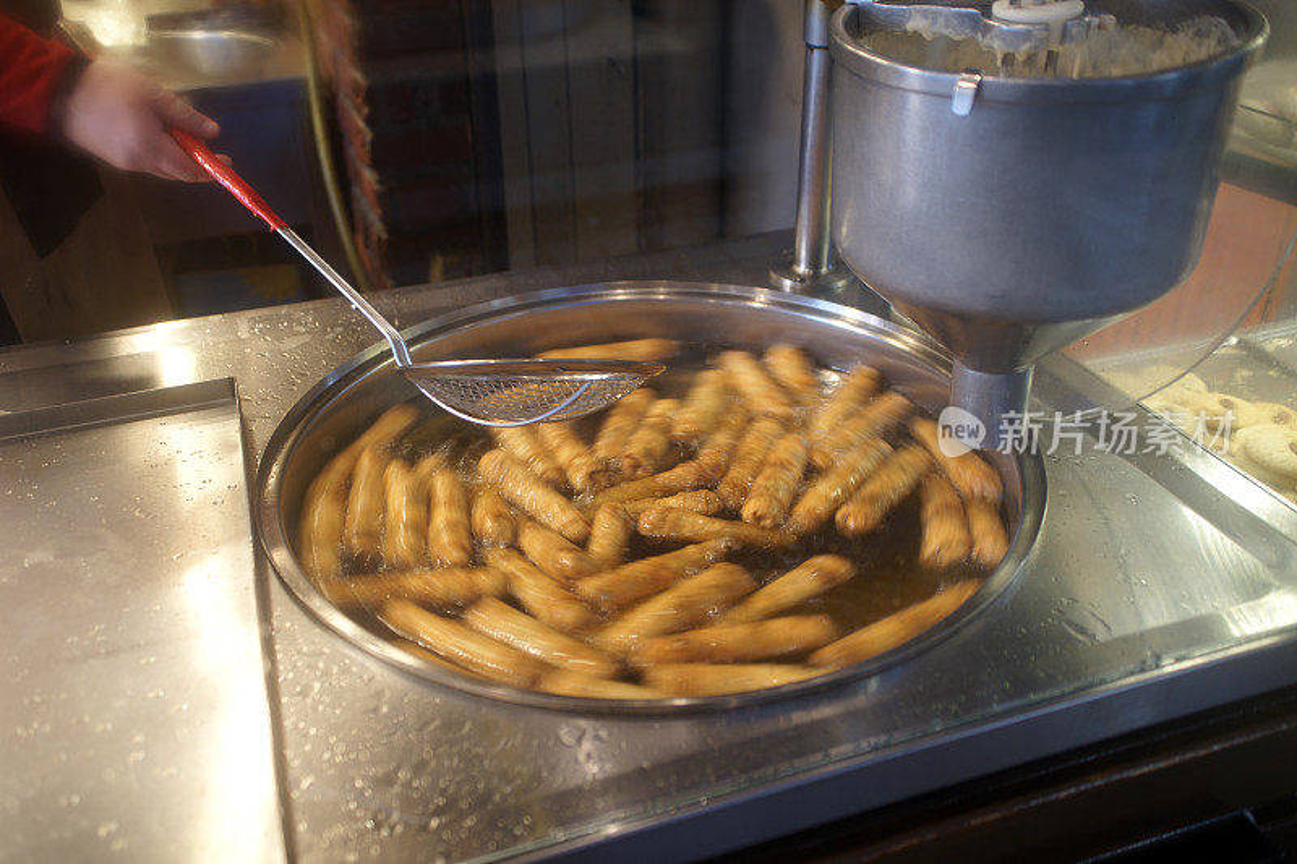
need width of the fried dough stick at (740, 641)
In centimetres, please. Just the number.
2.0

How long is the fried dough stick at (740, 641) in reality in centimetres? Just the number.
11.1

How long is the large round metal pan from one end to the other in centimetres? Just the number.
52.8

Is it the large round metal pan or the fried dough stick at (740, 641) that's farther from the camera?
large round metal pan

